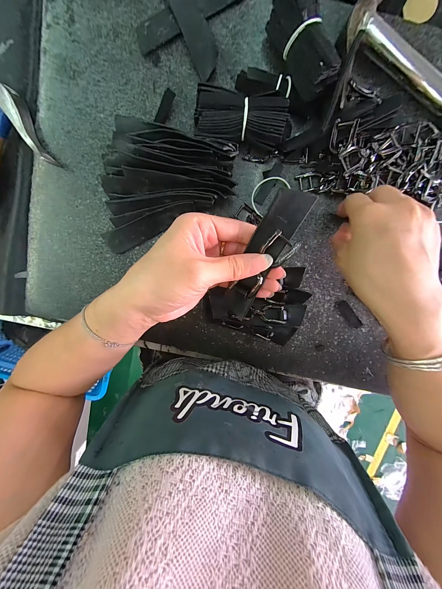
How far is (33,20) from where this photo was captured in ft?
0.756

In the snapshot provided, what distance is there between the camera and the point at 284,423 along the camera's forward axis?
0.192m

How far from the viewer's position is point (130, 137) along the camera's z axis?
231mm

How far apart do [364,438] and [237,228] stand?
137.2cm

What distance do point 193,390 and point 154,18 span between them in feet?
1.221

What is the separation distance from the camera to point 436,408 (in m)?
0.206

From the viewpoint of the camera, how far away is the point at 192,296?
0.549ft

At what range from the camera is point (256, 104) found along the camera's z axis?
21.0cm

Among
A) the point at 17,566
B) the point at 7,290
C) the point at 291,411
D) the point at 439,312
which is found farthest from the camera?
the point at 7,290

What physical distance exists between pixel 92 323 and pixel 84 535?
5.21 inches

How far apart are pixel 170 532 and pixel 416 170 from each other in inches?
14.61

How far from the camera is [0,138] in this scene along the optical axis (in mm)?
247

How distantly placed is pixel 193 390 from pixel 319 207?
245mm

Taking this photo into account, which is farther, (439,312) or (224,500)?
(439,312)

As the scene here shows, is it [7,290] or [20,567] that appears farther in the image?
[7,290]

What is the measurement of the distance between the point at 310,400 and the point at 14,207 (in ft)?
1.638

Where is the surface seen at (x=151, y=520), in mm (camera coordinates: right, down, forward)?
(-39, 126, 121)

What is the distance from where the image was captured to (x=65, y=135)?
246mm

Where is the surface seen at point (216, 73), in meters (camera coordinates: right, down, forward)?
(-0.004, -0.234, 0.231)

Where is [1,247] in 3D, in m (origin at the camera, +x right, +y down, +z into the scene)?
(-0.287, -0.062, 0.284)

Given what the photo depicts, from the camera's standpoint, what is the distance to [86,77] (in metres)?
0.234

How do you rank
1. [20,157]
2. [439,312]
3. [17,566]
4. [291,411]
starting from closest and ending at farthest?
[17,566] < [439,312] < [291,411] < [20,157]
